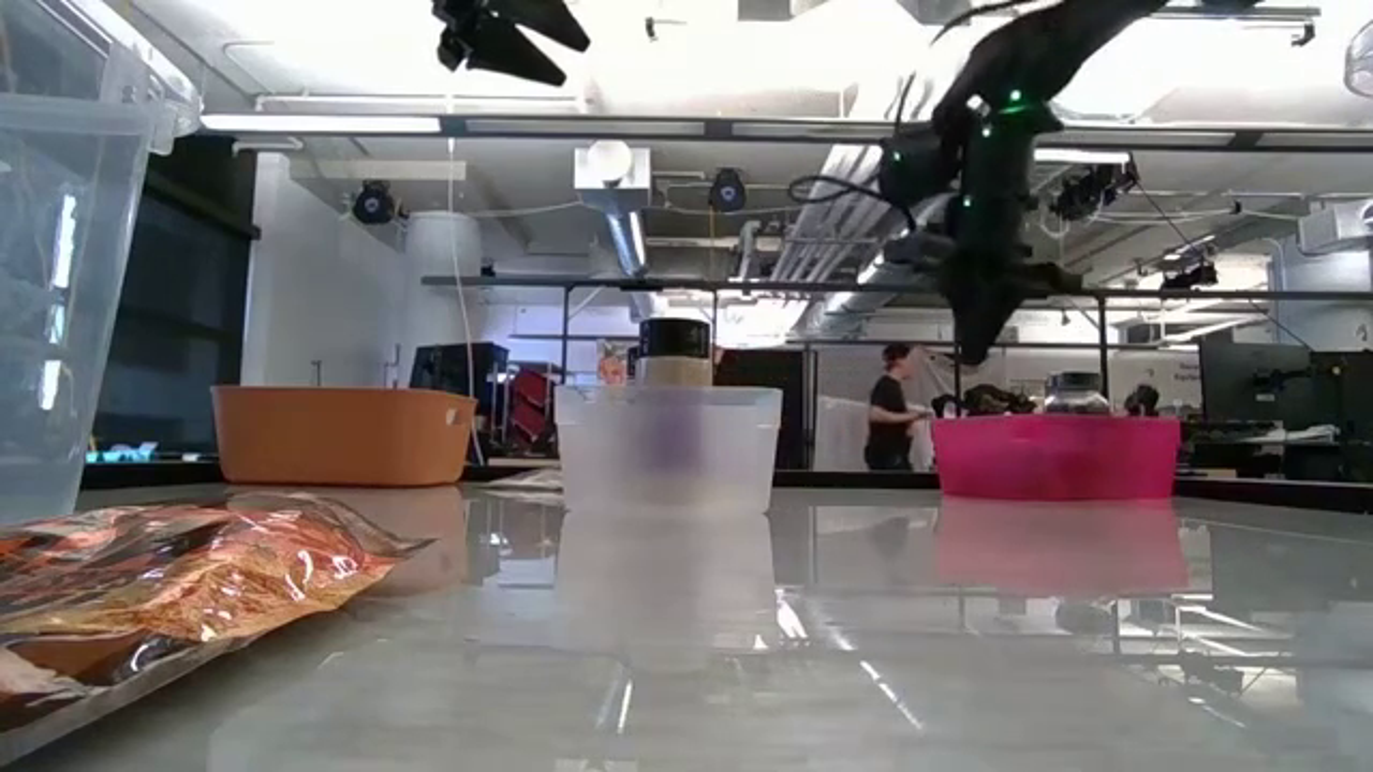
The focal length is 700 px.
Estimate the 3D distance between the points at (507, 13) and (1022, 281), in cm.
47.0
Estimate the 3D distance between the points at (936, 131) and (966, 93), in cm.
4.8
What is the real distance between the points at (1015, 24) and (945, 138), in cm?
10.0
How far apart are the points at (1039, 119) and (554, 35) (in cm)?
38.8
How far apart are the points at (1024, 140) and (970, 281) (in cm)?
12.9
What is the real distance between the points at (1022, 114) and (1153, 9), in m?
0.113
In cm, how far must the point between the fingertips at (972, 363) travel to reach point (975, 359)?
0.9
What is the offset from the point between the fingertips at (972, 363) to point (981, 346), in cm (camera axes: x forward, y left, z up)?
-1.2, -0.3, 1.4
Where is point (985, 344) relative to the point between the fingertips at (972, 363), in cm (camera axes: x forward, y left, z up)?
-1.1, -0.7, 1.6
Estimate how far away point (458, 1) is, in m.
0.527
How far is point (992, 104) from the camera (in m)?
0.601
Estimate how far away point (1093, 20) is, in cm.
54.3
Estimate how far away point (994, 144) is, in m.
0.584
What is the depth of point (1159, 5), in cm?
53.8
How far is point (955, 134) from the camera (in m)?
0.622
